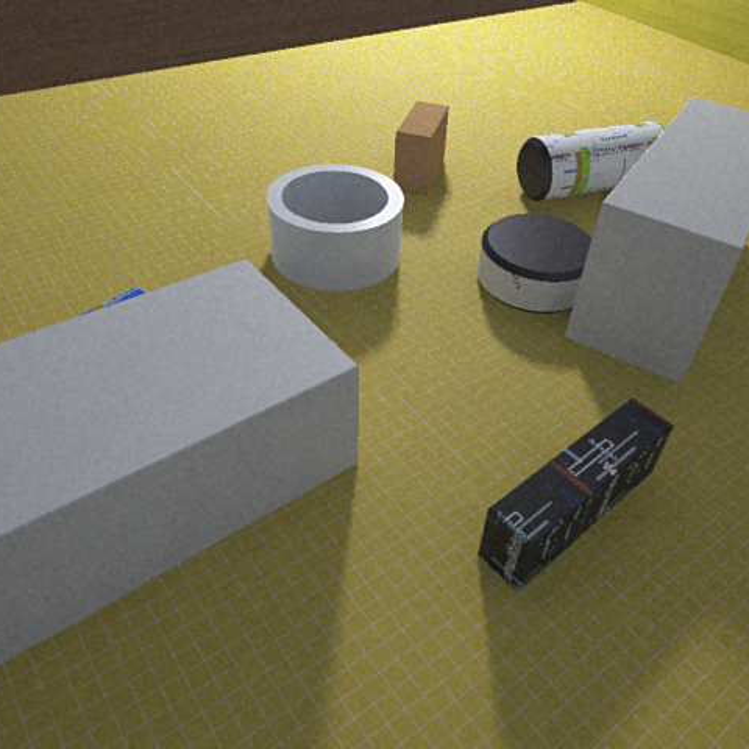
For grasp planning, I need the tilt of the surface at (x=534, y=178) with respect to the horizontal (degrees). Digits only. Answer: 90
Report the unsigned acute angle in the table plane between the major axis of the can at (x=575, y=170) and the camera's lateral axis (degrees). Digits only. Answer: 21
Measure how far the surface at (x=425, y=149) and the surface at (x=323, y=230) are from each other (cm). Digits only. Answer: 16.0
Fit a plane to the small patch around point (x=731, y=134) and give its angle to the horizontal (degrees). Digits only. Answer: 0
